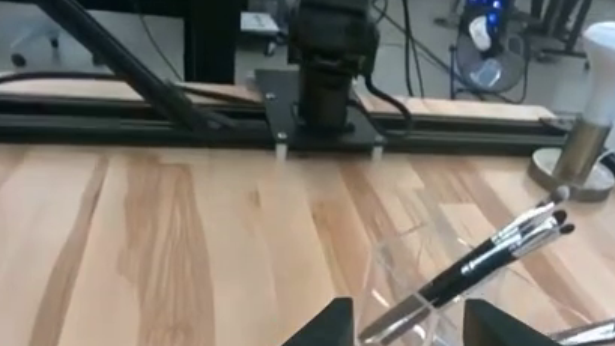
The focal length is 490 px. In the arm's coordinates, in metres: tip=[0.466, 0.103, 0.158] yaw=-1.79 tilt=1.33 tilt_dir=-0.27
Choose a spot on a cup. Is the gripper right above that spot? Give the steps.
Cup: at (429, 340)
Going straight down, the gripper lands: below the picture
Gap right in the picture ≈ 0.060 m
Gap up in the picture ≈ 0.137 m
Picture right, in the arm's axes = (cos(yaw), sin(yaw)) = (cos(-1.79), sin(-1.79)) = (-0.217, -0.976)
Picture up, in the arm's axes = (-sin(yaw), cos(yaw)) = (0.976, -0.217)
Move = gap right · picture right + gap up · picture up = 0.060 · (-0.217, -0.976) + 0.137 · (0.976, -0.217) = (0.121, -0.088) m
Target = tip + move = (0.466, 0.103) + (0.121, -0.088) = (0.587, 0.015) m
Length of the move = √(0.121² + (-0.088)²) = 0.150 m
Lined up (within 0.02 m)? 0.150 ≥ 0.02, so no
